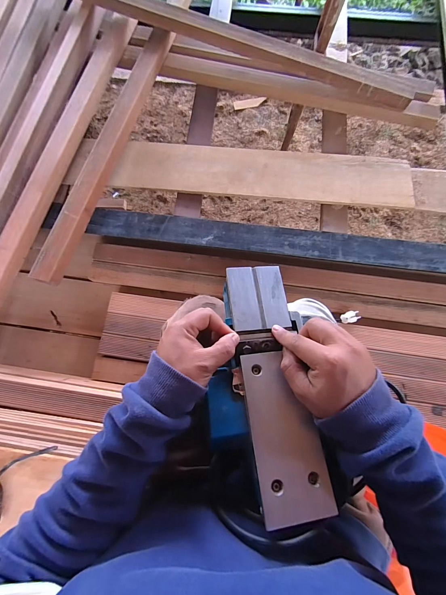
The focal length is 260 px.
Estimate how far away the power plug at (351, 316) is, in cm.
85.4
